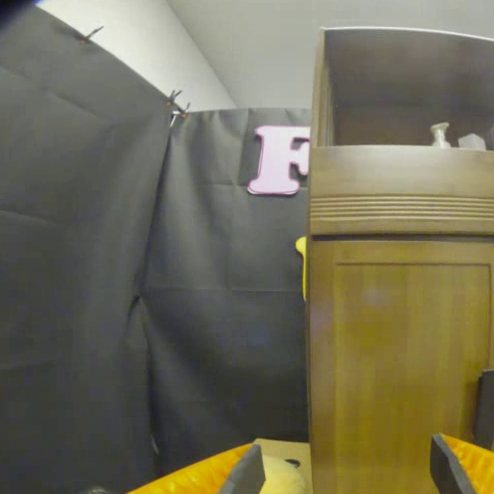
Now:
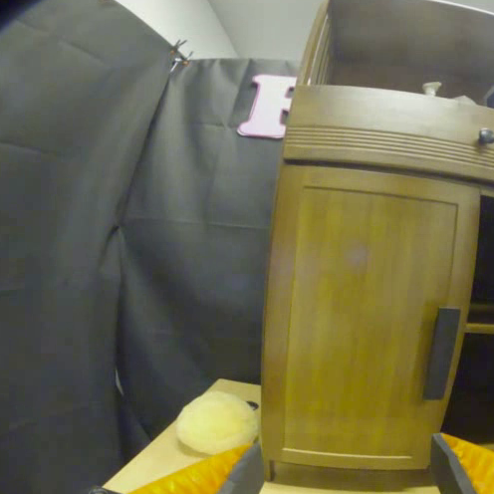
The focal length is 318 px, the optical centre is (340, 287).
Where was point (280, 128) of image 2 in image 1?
[291, 185]
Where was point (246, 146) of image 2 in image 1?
[259, 206]
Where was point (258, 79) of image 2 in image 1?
[261, 131]
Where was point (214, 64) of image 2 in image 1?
[214, 116]
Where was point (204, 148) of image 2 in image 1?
[217, 210]
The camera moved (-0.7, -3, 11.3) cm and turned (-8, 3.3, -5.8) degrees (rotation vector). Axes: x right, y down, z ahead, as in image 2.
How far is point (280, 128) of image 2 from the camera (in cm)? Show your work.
Match in image 1: (291, 185)
Lens distortion: too large to triangulate
Estimated depth ≈ 114.2 cm
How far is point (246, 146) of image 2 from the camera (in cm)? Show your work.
Match in image 1: (259, 206)
Lens distortion: too large to triangulate
Estimated depth ≈ 112.4 cm
